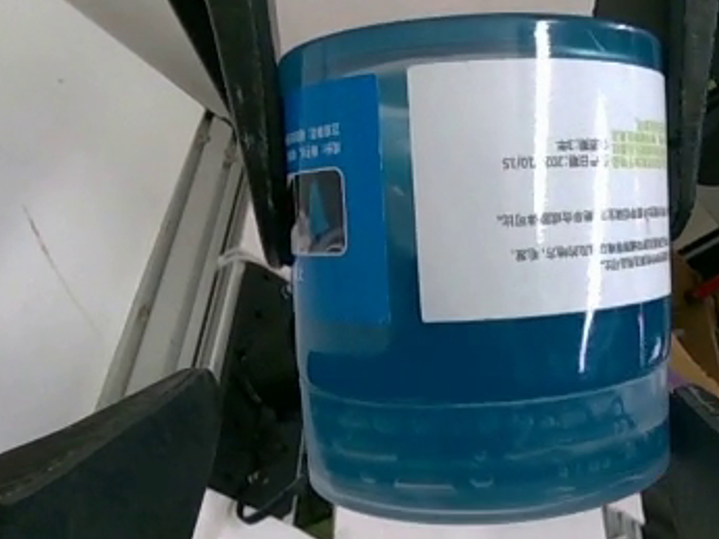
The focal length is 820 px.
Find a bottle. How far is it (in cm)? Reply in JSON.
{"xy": [478, 155], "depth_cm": 11.1}
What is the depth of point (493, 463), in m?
0.116
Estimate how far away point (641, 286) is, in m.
0.122
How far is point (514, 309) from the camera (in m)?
0.113
